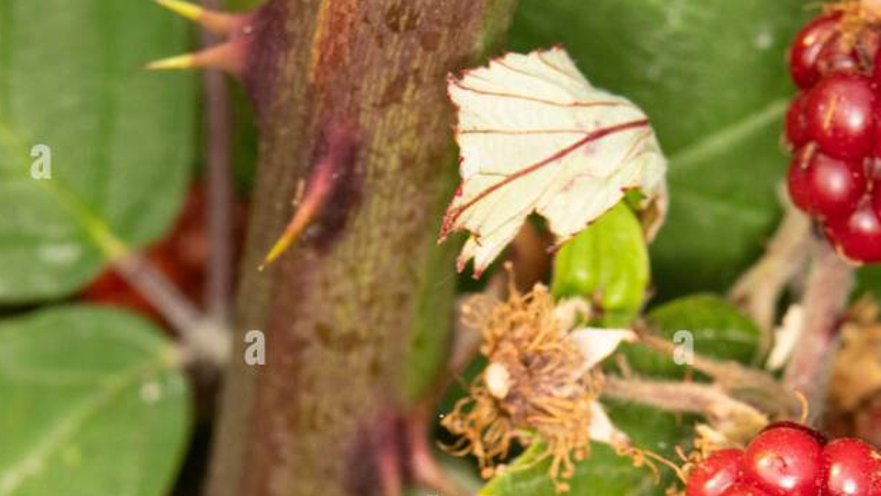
The pale white leaf seen at 546,153 measures 1.3 cm across.
